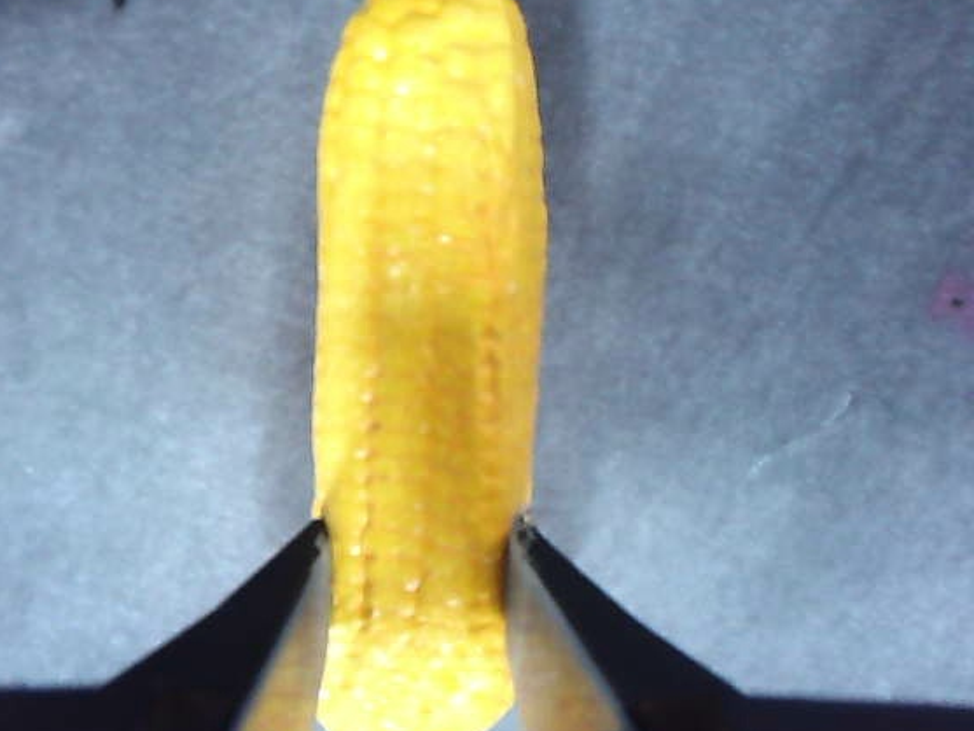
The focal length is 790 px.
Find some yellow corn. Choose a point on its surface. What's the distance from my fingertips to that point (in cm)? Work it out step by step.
Where the fingertips would meet: at (427, 541), depth ≈ 13.4 cm
Yellow corn: at (432, 215), depth ≈ 11.4 cm
Forward = object depth − fingertip depth = 11.4 − 13.4 = -2.0 cm
Right of the fingertips ≈ 0.1 cm
Down from the fingertips ≈ -5.1 cm
Distance = √(forward² + right² + down²) = √((-2.0)² + 0.1² + (-5.1)²) = 5.5 cm
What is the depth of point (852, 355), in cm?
14.4
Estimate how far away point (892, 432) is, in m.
0.147
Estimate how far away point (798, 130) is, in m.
0.135
